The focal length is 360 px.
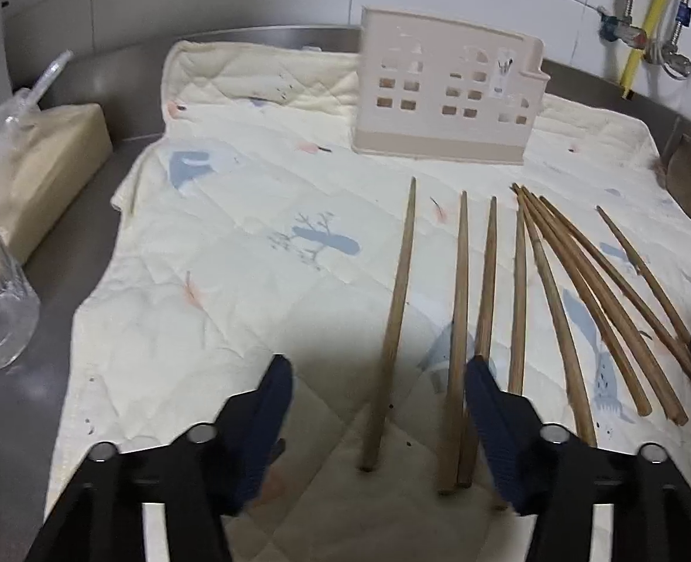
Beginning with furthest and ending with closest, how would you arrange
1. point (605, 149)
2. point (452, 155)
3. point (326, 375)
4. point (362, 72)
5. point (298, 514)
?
1. point (605, 149)
2. point (452, 155)
3. point (362, 72)
4. point (326, 375)
5. point (298, 514)

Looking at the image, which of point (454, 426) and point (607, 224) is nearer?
point (454, 426)

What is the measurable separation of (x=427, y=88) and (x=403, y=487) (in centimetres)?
30.5

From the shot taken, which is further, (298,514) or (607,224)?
(607,224)

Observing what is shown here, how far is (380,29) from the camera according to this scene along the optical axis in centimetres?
24.7

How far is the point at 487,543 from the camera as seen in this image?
0.364 feet

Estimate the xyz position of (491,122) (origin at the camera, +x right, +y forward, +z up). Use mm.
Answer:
(141, 310, 156)

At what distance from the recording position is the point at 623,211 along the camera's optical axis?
0.999ft

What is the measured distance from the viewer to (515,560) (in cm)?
10.4

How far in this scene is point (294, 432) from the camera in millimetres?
147

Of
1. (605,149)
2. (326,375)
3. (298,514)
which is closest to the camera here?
(298,514)

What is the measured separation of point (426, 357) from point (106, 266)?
226mm

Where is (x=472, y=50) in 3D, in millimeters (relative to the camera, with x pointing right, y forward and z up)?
(107, 254, 202)

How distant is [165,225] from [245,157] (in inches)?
4.23

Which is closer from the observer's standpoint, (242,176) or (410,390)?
(410,390)

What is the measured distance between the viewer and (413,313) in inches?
7.85

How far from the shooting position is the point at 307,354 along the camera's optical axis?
6.96 inches

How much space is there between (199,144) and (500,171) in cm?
29.9

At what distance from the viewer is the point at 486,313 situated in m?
0.198

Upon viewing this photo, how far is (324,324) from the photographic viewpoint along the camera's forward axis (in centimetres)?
19.0

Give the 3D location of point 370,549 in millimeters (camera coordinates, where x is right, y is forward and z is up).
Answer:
(7, 112, -104)

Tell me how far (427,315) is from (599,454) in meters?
0.138

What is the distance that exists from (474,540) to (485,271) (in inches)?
6.45
